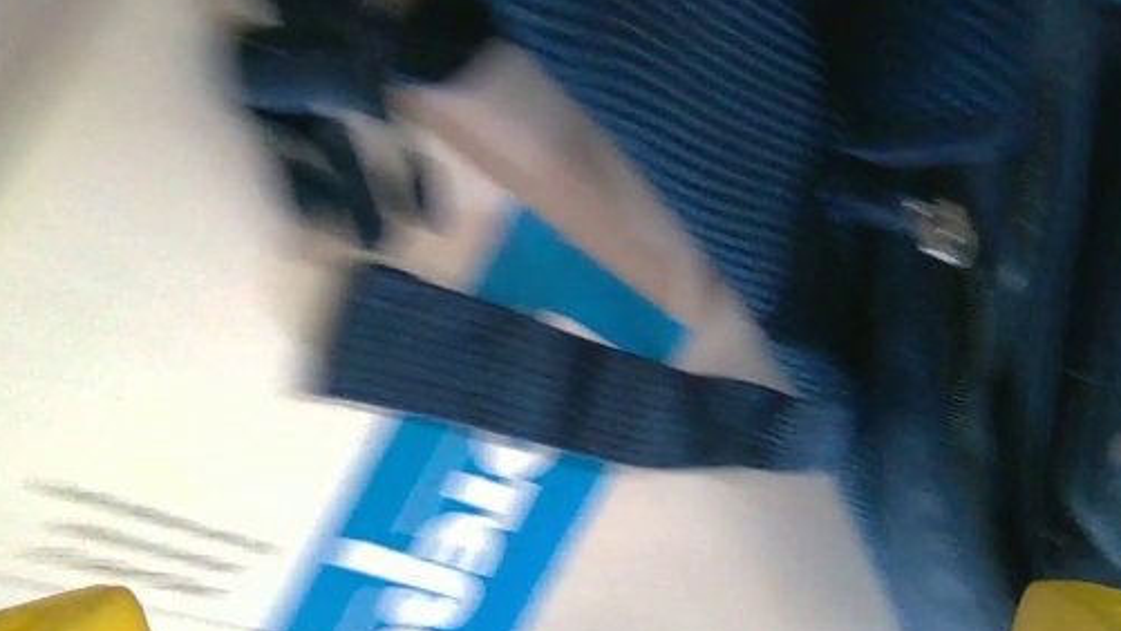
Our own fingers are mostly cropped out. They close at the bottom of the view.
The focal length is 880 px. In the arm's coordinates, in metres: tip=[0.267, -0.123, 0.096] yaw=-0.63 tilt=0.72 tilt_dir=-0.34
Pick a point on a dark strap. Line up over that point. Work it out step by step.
Dark strap: at (421, 350)
Where the gripper would land: (291, 410)
Offset right in the image ≈ 0.023 m
Offset up in the image ≈ 0.007 m
Image right, in the arm's axes = (cos(yaw), sin(yaw)) = (cos(-0.63), sin(-0.63)) = (0.808, -0.589)
Image up, in the arm's axes = (-sin(yaw), cos(yaw)) = (0.589, 0.808)
Move = offset right · image right + offset up · image up = 0.023 · (0.808, -0.589) + 0.007 · (0.589, 0.808) = (0.023, -0.008) m
Target = tip + move = (0.267, -0.123) + (0.023, -0.008) = (0.290, -0.131) m
Distance to move = √(0.023² + (-0.008)²) = 0.024 m
Lined up to begin with (within 0.02 m)? 0.024 ≥ 0.02, so no
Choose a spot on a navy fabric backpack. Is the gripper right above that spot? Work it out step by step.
Navy fabric backpack: at (969, 148)
Where the gripper would land: (291, 410)
Offset right in the image ≈ 0.120 m
Offset up in the image ≈ 0.039 m
Image right, in the arm's axes = (cos(yaw), sin(yaw)) = (cos(-0.63), sin(-0.63)) = (0.808, -0.589)
Image up, in the arm's axes = (-sin(yaw), cos(yaw)) = (0.589, 0.808)
Move = offset right · image right + offset up · image up = 0.120 · (0.808, -0.589) + 0.039 · (0.589, 0.808) = (0.120, -0.039) m
Target = tip + move = (0.267, -0.123) + (0.120, -0.039) = (0.387, -0.162) m
Distance to move = √(0.120² + (-0.039)²) = 0.126 m
Lined up (within 0.02 m)? 0.126 ≥ 0.02, so no
